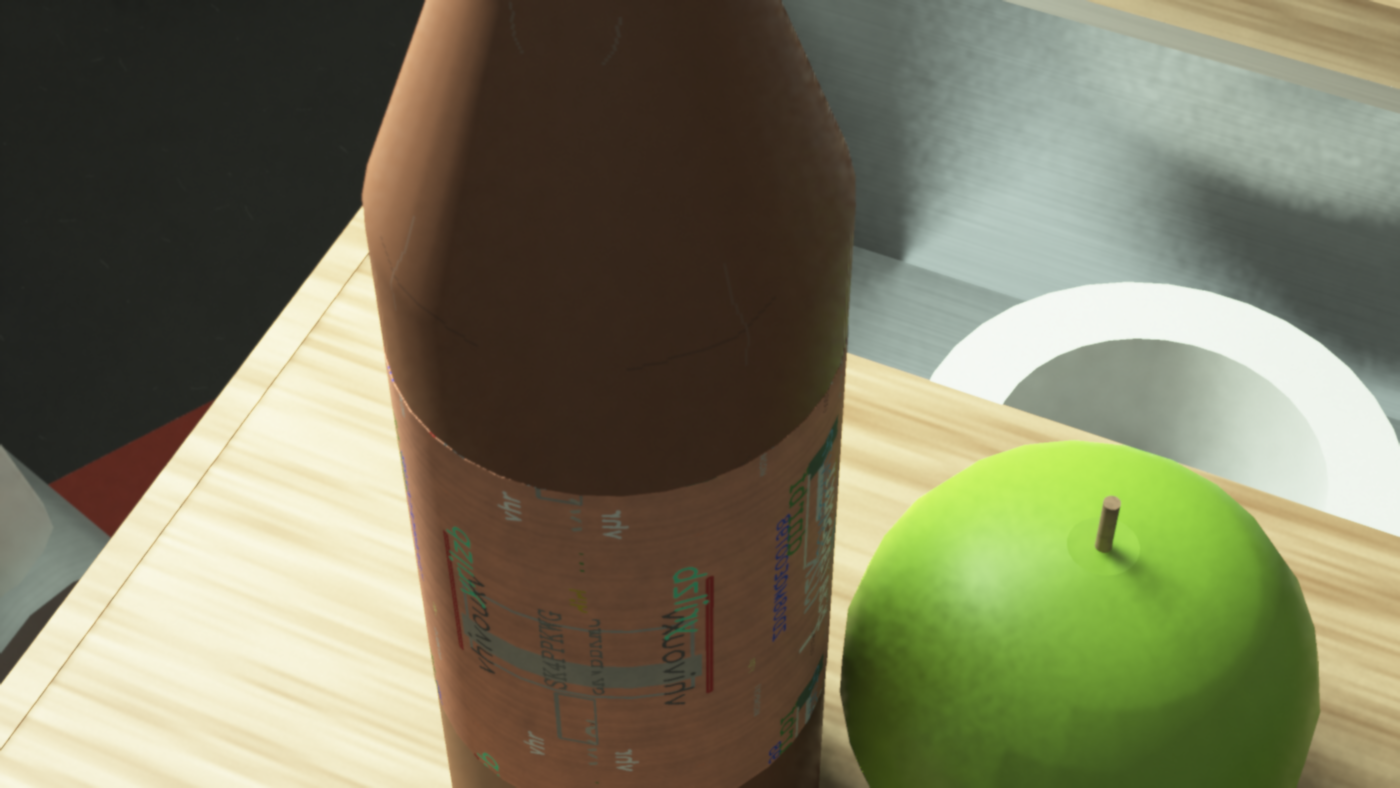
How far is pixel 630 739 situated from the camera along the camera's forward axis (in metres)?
0.338

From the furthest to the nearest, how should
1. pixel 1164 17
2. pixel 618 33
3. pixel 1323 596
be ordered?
pixel 1164 17 > pixel 1323 596 > pixel 618 33

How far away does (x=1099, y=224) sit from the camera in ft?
2.022

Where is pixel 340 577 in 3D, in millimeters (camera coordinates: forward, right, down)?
(430, -63, 32)

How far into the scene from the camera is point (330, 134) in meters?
2.529

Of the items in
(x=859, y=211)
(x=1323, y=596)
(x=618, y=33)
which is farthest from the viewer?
(x=859, y=211)

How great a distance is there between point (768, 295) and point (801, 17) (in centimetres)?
33.8

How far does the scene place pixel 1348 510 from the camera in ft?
1.779

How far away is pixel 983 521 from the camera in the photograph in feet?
1.174

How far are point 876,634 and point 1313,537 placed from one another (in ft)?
0.365

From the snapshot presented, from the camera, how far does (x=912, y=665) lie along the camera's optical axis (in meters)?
0.353

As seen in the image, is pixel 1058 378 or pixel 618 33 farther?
pixel 1058 378

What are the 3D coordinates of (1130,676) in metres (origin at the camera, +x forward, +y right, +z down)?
(0.341, 0.060, 0.039)

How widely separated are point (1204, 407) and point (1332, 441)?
0.040 meters

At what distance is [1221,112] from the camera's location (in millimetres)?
574

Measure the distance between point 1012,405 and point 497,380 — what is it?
0.303m

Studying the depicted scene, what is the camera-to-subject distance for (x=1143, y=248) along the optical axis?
61.6 cm

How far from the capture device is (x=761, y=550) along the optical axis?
0.315m

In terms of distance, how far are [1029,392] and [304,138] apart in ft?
6.649

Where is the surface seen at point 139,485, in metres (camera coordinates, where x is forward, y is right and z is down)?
(1.131, -0.259, 0.042)

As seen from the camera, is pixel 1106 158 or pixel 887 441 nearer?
pixel 887 441

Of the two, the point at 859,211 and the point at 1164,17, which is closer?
the point at 1164,17

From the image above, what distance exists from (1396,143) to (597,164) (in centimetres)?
34.0
